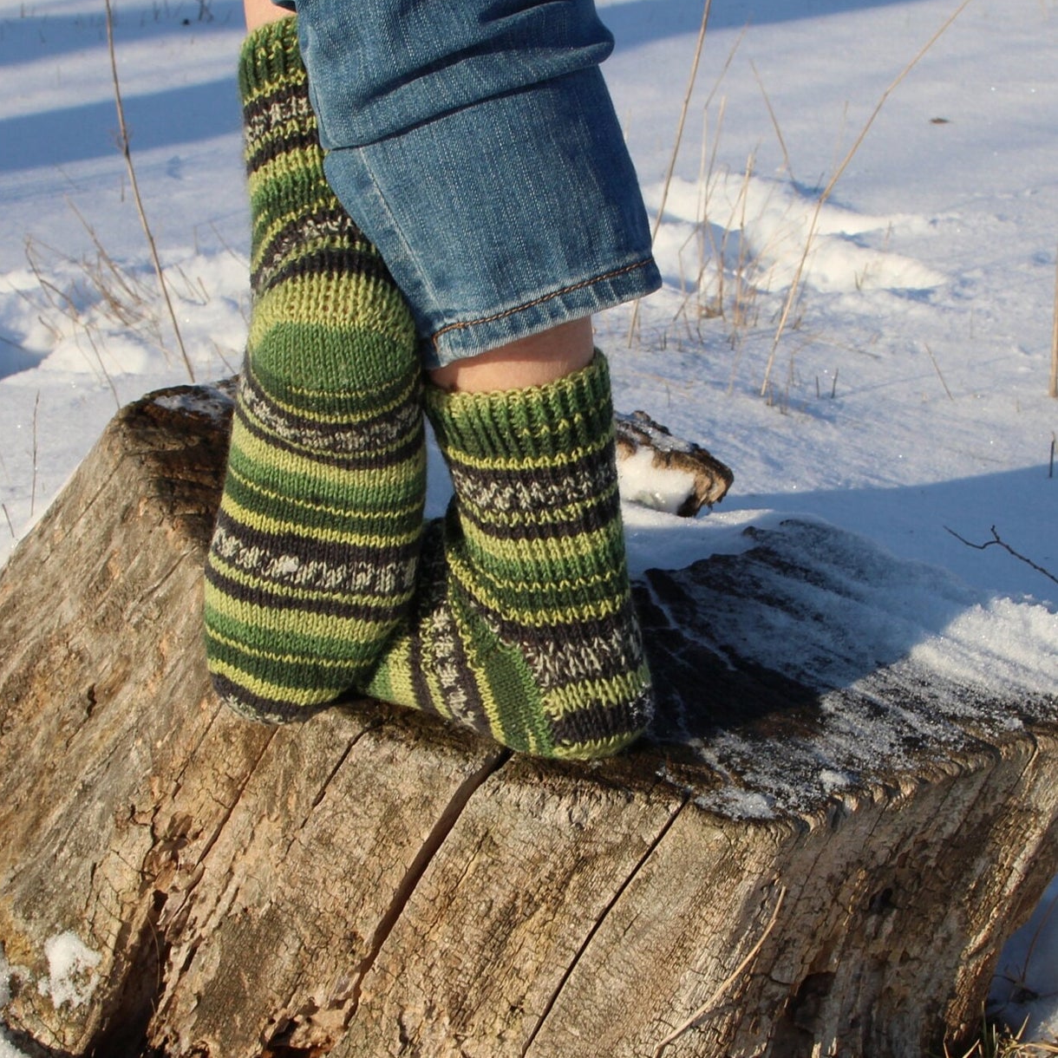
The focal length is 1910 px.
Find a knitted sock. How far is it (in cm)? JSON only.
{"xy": [313, 427], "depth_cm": 87.5}
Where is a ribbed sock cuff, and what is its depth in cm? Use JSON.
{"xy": [526, 416], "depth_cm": 86.4}
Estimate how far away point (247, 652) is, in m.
0.919
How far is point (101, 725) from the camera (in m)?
1.022
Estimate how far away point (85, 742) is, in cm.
102.4
